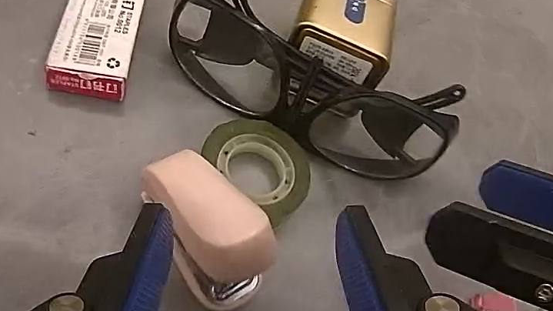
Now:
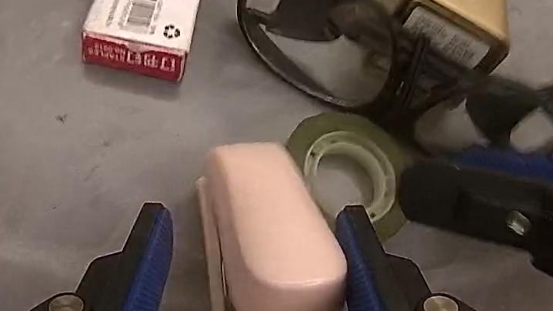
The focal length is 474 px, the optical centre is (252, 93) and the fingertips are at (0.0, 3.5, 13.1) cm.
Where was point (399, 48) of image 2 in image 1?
[292, 69]
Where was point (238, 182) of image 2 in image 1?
[173, 182]
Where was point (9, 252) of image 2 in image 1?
out of view
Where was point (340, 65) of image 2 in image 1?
[252, 82]
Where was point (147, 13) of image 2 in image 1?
[94, 49]
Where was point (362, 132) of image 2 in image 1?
[266, 134]
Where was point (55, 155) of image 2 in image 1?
[29, 160]
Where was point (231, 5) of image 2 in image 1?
[165, 37]
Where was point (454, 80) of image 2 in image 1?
[338, 92]
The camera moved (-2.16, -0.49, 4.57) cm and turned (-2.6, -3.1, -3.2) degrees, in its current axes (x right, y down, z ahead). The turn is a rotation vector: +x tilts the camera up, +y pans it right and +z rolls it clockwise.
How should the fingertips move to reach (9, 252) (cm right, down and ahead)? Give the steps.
Same point in image 1: out of view, so can't triangulate
Estimated depth ≈ 11.9 cm
Right of the camera ≈ -7.1 cm
Down from the camera ≈ 4.6 cm
From the fingertips = (right, down, depth) − fingertips = (-7.1, 4.6, 11.9) − (0.0, 3.5, 13.1) = (-7.1, 1.1, -1.2) cm
Would the fingertips close on that exact spot? no
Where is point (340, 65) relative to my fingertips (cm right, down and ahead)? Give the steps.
Same point in image 1: (252, 82)
Lens distortion: small
With the camera's turn undone = (252, 82) rotated by (2.6, 3.1, 3.2) degrees = (279, 61)
Disparity in x = 279 − 340 = -61 px
Pixels from centre = 279 − 252 = 27 px
Depth = (focal length × move right − pixels from centre × move ahead) / disparity = (474 × (-2.16) − 27 × 4.57) / (-61) = (-1023.84 − 123.39) / (-61) = -1147.23 / (-61) = 18.8 cm
Right of the camera = (x − centre x) × depth / focal length = (340 − 252) × 18.8 / 474 = 3.5 cm
Down from the camera = (y − centre y) × depth / focal length = (65 − 93) × 18.8 / 474 = -1.1 cm
From the fingertips = (right, down, depth) − fingertips = (3.5, -1.1, 18.8) − (0.0, 3.5, 13.1) = (3.5, -4.6, 5.7) cm
Would the fingertips close on that exact spot? no
